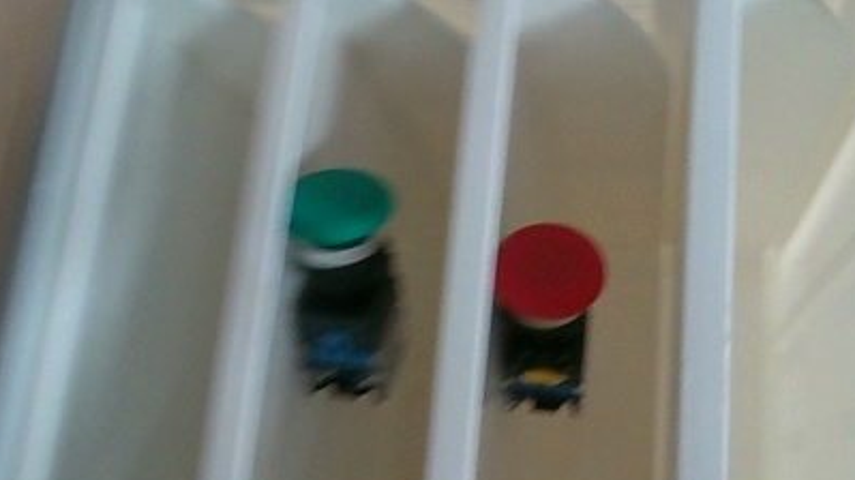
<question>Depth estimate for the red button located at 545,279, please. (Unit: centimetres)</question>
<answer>~26.8 cm.</answer>
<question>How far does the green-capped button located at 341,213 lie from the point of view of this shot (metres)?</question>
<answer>~0.261 m.</answer>
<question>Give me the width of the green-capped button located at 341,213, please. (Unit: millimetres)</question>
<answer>~32 mm.</answer>
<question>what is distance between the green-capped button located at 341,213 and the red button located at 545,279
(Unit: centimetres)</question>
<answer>~6.8 cm.</answer>
